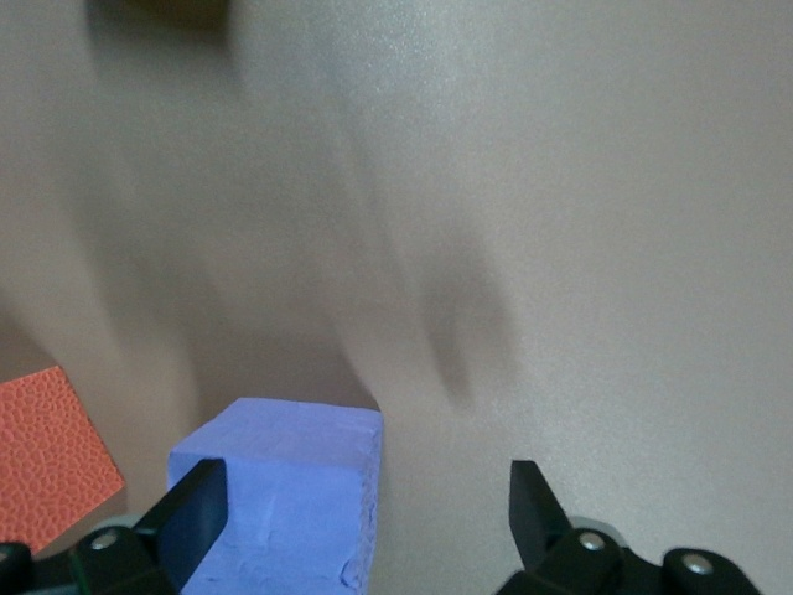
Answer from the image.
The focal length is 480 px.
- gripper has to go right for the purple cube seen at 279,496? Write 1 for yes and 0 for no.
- 0
